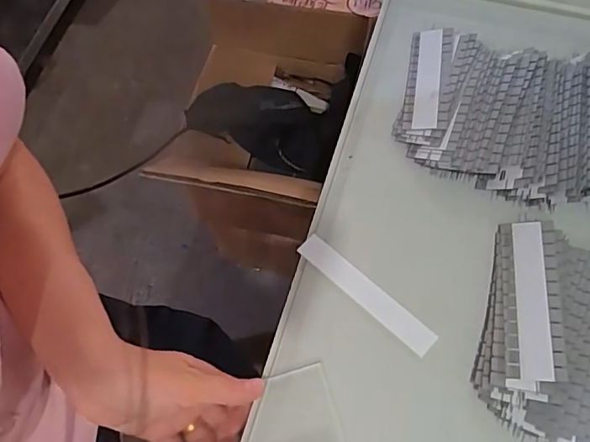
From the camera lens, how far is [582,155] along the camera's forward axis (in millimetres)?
414

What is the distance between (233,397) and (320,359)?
0.236ft

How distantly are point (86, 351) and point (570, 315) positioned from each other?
338 mm

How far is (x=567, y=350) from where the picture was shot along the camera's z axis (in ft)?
1.168

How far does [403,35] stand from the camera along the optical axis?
1.675ft

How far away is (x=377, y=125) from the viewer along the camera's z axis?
0.461 m

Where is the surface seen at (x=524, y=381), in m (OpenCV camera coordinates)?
(0.156, 0.110, 0.345)

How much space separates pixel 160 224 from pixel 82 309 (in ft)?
3.286

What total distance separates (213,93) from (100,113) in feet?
2.663

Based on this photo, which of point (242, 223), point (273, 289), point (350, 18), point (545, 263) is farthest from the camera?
point (273, 289)

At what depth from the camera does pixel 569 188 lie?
0.406 meters

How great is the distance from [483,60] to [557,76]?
0.065 metres

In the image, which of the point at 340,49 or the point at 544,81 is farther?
the point at 340,49

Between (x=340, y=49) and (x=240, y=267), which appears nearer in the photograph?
(x=340, y=49)

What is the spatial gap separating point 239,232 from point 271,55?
1.170ft

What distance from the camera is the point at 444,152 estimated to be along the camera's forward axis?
43.6 centimetres

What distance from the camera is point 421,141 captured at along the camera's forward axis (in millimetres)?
444

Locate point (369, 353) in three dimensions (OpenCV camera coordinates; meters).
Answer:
(0.056, 0.099, 0.379)

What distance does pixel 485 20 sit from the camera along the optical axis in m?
0.522

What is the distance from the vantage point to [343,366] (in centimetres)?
37.8

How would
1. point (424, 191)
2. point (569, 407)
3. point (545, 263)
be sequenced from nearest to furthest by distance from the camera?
1. point (569, 407)
2. point (545, 263)
3. point (424, 191)

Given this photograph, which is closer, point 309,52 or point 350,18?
point 350,18

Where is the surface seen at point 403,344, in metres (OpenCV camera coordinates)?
(0.082, 0.092, 0.379)
